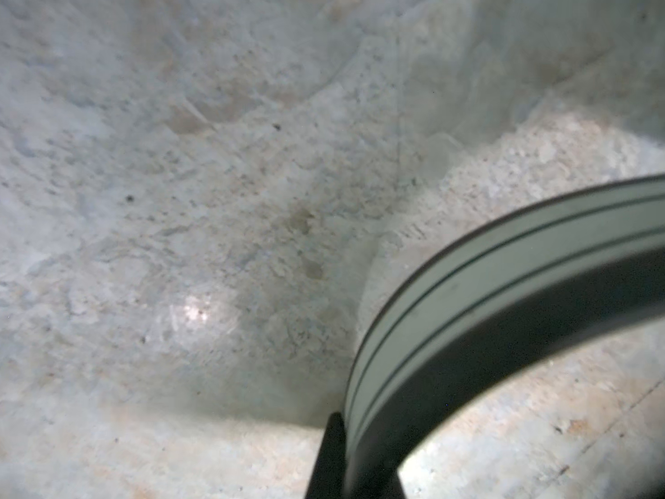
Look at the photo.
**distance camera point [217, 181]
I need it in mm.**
around 79 millimetres

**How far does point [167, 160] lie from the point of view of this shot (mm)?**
around 77 millimetres

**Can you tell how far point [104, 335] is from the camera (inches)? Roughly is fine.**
around 3 inches

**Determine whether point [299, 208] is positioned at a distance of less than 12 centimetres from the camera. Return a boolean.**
true

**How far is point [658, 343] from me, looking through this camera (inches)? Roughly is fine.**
around 4 inches

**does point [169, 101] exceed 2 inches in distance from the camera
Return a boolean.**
true

